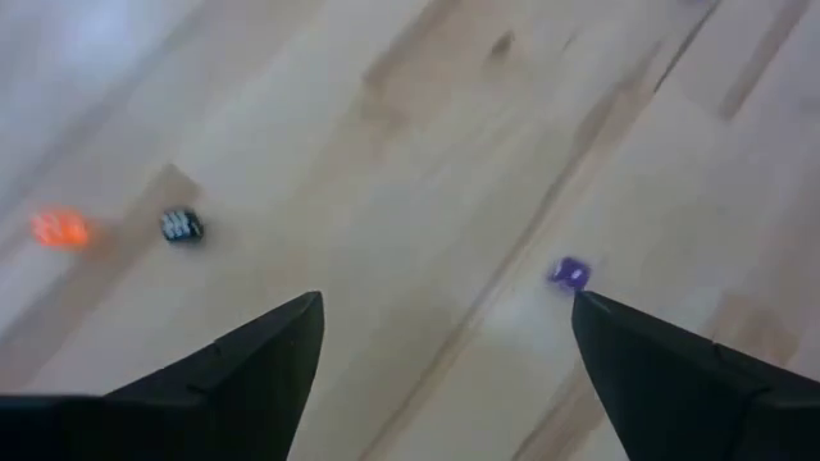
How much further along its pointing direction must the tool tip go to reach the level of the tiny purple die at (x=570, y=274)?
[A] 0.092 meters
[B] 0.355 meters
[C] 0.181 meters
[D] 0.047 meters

[A]

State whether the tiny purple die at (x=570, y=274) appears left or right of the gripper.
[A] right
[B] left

[A]

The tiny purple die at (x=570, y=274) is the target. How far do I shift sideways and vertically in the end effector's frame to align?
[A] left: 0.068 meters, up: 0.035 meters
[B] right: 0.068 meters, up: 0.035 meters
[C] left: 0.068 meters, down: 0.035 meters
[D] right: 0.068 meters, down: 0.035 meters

[D]

